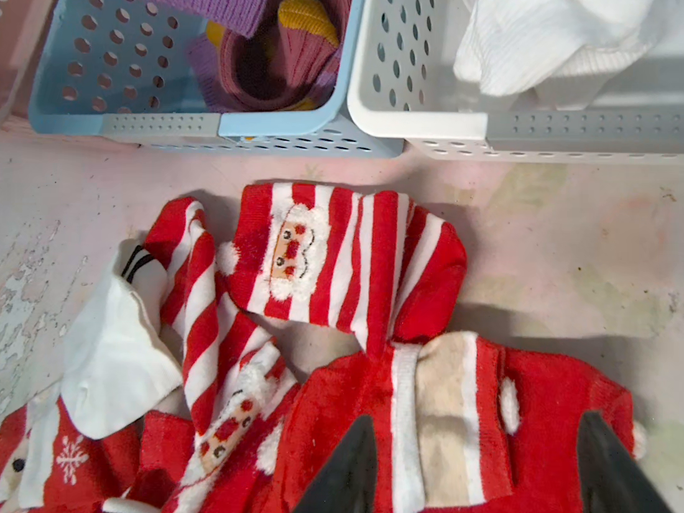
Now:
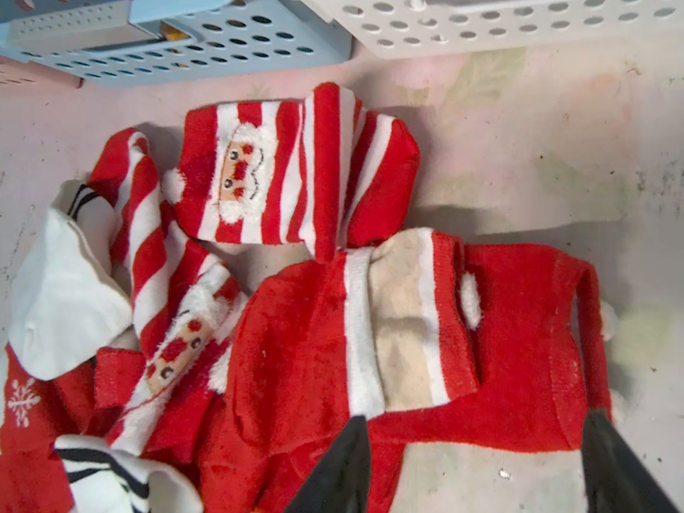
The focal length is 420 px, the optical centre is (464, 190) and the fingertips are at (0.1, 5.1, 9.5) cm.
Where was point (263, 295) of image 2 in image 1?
[315, 385]
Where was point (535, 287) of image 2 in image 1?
[571, 399]
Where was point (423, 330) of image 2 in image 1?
[464, 431]
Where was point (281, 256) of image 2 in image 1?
[326, 336]
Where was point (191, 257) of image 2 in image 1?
[239, 328]
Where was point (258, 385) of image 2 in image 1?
[307, 472]
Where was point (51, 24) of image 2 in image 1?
[142, 124]
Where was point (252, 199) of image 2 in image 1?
[302, 278]
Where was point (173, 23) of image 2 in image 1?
[254, 133]
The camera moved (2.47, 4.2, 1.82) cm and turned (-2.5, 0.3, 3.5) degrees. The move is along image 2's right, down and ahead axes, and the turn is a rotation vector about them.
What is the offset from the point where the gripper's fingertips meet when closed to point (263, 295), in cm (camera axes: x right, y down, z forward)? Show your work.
Same point in image 1: (315, 385)
Lens distortion: small, but non-square pixels can throw off triangulation
Depth by eye ≈ 20.4 cm
Right of the camera ≈ -9.8 cm
Down from the camera ≈ 4.7 cm
From the fingertips = (right, down, depth) - fingertips = (-9.8, 4.7, 20.4) - (0.1, 5.1, 9.5) = (-9.9, -0.4, 10.9) cm
Between the fingers? no
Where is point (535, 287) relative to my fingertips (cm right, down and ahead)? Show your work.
Same point in image 1: (571, 399)
Lens distortion: small, but non-square pixels can throw off triangulation
Depth by eye ≈ 18.9 cm
Right of the camera ≈ 3.2 cm
Down from the camera ≈ 4.0 cm
From the fingertips = (right, down, depth) - fingertips = (3.2, 4.0, 18.9) - (0.1, 5.1, 9.5) = (3.1, -1.1, 9.4) cm
Between the fingers? no
